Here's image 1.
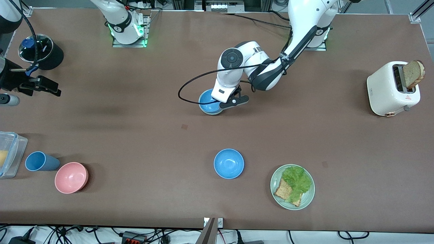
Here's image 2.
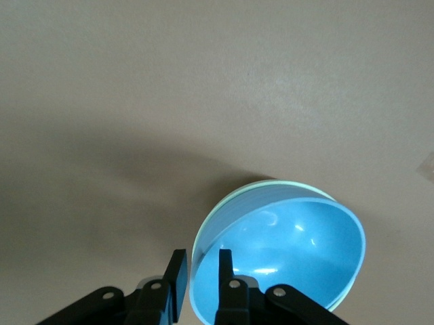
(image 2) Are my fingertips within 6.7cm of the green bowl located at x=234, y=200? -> Yep.
